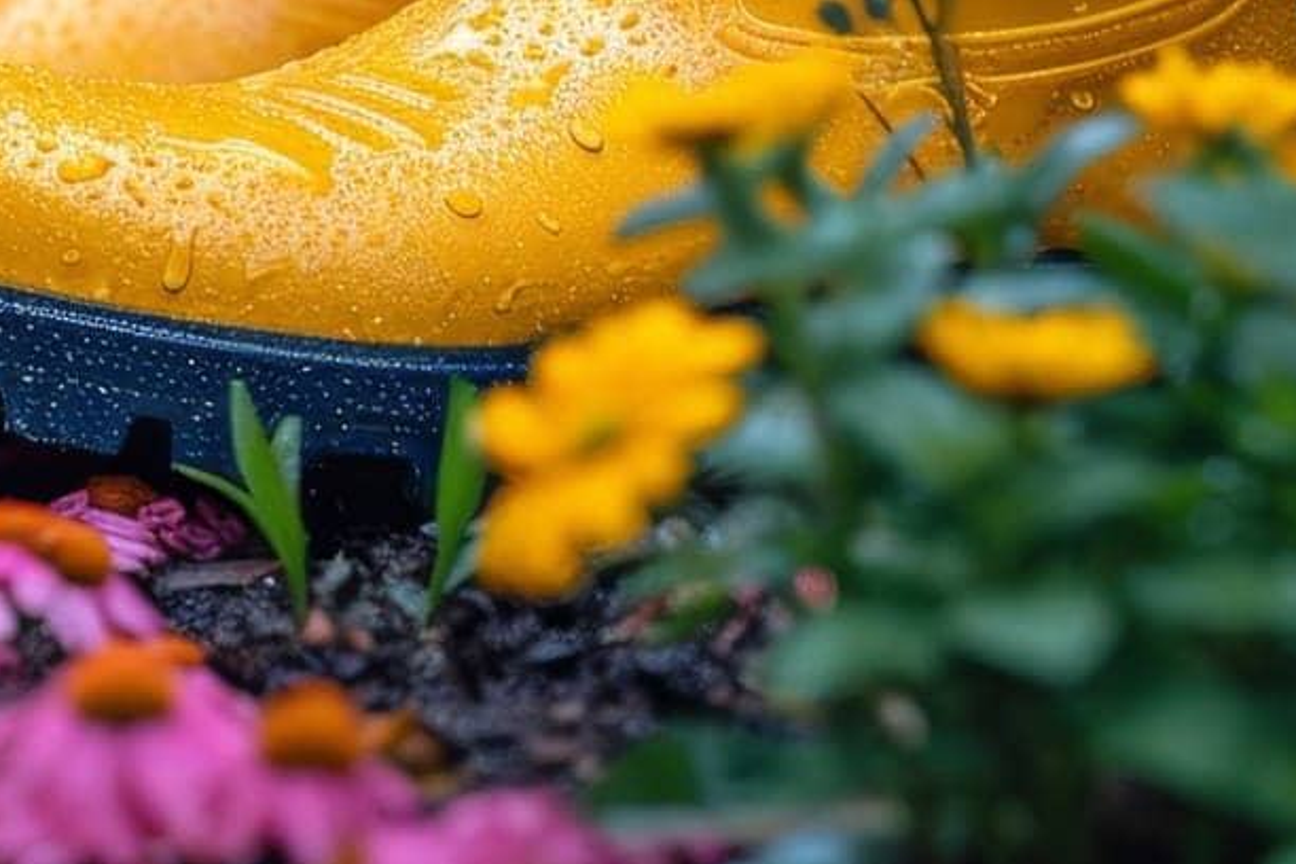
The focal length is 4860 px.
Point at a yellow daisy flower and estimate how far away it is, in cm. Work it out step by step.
Pixel: (602, 439)
Endpoints: (479, 579), (712, 318)
Apparent span = √((712 - 479)² + (579 - 318)²) = 350 px
Actual span ≈ 4.7 cm
Distance from the camera = focal length × actual span / apparent span = 4860 × 4.7 / 350 = 65.3 cm
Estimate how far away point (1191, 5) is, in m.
0.894
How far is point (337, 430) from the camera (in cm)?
85.1
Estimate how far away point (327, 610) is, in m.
0.807
